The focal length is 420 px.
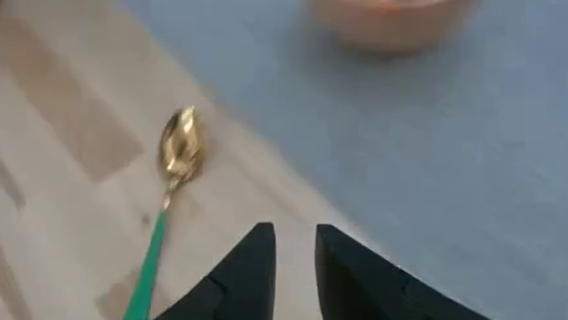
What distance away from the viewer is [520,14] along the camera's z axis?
0.379 m

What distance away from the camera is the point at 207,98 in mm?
397

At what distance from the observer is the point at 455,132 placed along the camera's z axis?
1.073 feet

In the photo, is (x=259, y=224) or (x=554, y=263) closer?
(x=259, y=224)

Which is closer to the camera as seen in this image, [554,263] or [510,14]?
[554,263]

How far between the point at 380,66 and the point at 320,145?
0.093 metres

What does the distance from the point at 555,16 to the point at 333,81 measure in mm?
192

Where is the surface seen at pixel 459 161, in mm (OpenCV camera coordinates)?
(126, 2, 313)

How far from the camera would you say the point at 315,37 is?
1.356 ft

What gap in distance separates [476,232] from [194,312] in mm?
263

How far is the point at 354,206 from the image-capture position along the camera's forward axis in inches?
12.14

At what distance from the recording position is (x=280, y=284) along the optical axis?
11.28 inches

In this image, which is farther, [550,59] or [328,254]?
[550,59]

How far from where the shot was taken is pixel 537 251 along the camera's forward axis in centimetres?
26.9

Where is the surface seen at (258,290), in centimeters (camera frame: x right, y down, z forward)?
(-0.4, 2.2, 6.9)

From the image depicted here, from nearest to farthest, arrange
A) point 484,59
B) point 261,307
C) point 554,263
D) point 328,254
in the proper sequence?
point 261,307, point 328,254, point 554,263, point 484,59

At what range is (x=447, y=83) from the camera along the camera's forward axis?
35.3 centimetres

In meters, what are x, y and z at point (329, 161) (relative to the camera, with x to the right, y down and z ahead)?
(0.035, 0.002, 0.333)

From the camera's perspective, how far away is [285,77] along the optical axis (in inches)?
15.42

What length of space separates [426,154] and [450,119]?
0.123ft

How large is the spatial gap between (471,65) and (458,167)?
10.0 cm

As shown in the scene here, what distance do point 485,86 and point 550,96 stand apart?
4.5 centimetres

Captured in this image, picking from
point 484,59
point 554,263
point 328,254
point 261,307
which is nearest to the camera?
point 261,307
